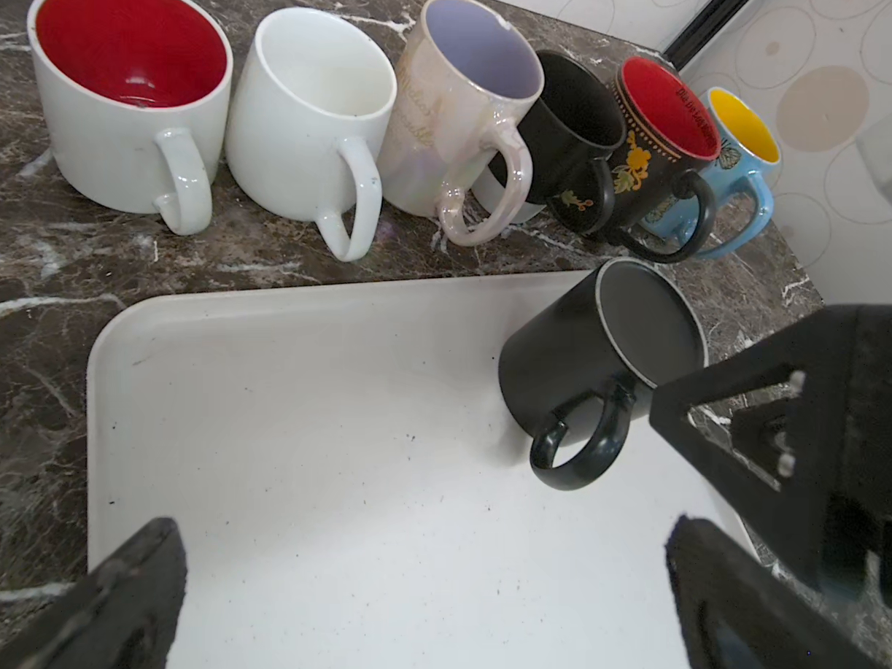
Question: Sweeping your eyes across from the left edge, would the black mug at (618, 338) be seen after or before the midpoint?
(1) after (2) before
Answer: (1) after

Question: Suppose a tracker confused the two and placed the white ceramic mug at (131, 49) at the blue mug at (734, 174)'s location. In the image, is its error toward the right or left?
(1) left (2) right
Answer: (2) right

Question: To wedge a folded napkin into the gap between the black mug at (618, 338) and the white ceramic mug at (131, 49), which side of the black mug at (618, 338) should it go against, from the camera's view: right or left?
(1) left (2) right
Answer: (1) left

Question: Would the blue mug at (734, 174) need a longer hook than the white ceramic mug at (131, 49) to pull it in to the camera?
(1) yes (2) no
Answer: (1) yes

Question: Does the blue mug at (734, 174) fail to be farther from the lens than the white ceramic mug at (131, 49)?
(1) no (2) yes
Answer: (1) no

